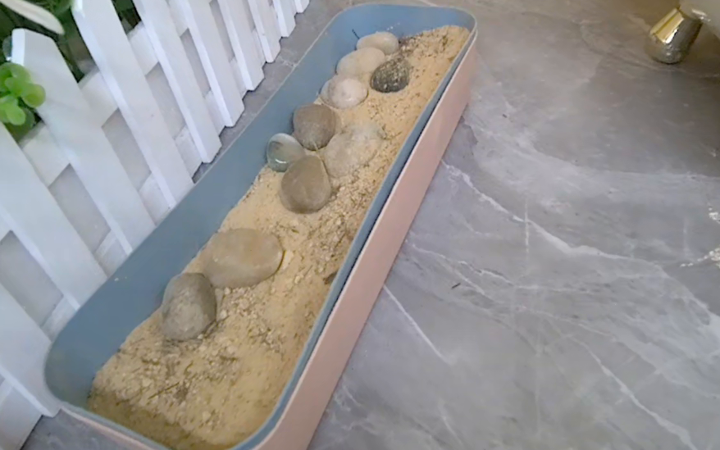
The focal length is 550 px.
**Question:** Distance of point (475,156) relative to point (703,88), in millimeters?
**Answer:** 138 millimeters

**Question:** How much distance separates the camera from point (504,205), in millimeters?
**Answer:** 272 millimeters

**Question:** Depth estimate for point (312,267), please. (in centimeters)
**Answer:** 22.2 centimeters

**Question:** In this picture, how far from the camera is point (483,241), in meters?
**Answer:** 0.258 meters

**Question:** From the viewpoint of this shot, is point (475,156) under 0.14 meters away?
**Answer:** no

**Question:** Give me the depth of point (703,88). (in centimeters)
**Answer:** 30.6 centimeters

